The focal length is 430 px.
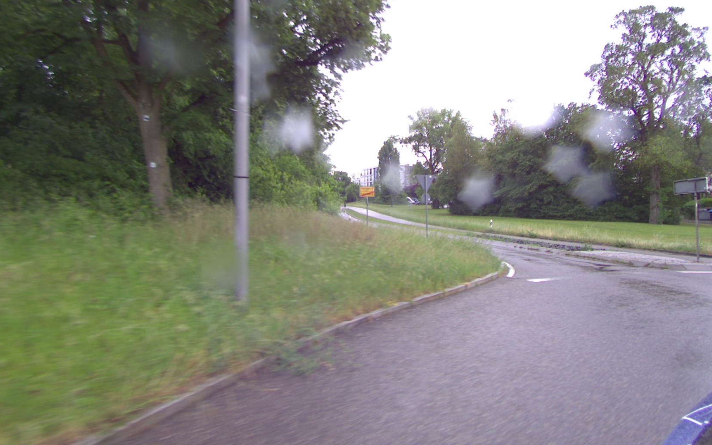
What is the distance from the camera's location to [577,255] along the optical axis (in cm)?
1655

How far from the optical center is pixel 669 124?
41146mm

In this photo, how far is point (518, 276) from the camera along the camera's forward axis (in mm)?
9676

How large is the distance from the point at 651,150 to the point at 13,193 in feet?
165

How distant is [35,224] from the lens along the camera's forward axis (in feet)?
22.2

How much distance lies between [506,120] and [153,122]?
60534 mm

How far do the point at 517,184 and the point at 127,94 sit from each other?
52.7 meters

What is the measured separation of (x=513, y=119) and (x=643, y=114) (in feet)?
66.8

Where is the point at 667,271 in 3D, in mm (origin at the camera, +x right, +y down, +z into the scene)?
(8418, 1271, 11746)

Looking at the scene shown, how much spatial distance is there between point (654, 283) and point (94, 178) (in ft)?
49.2

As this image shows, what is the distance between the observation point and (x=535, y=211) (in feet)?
177

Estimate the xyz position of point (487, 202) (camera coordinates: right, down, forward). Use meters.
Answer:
(20.61, -3.10, 67.40)

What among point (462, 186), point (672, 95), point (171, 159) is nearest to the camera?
point (171, 159)

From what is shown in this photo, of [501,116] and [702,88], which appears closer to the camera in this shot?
[702,88]

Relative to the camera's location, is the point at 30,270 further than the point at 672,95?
No

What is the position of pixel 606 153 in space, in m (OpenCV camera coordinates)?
(26.80, -7.15, 45.90)

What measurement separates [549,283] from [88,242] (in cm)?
821

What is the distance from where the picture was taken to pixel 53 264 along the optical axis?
167 inches

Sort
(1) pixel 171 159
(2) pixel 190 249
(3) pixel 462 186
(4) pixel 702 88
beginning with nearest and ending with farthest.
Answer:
(2) pixel 190 249 → (1) pixel 171 159 → (4) pixel 702 88 → (3) pixel 462 186

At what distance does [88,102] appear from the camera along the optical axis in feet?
55.6

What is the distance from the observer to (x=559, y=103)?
5750cm

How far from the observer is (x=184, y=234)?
21.4 feet

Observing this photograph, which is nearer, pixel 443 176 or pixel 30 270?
pixel 30 270
